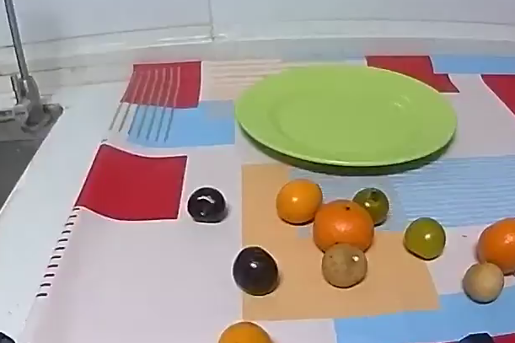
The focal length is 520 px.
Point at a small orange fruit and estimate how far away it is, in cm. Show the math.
Location: (341, 223)
Endpoints: (313, 225), (373, 225)
Span in the image = 373 - 313 = 60 px
Actual span ≈ 4.1 cm
Depth = focal length * actual span / span in the image = 520 * 4.1 / 60 = 35.5 cm
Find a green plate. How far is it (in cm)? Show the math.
Location: (356, 117)
Endpoints: (236, 115), (455, 115)
Span in the image = 455 - 236 = 219 px
Actual span ≈ 21.6 cm
Depth = focal length * actual span / span in the image = 520 * 21.6 / 219 = 51.3 cm
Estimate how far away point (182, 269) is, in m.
0.348
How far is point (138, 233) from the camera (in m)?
0.381
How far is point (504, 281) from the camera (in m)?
0.295
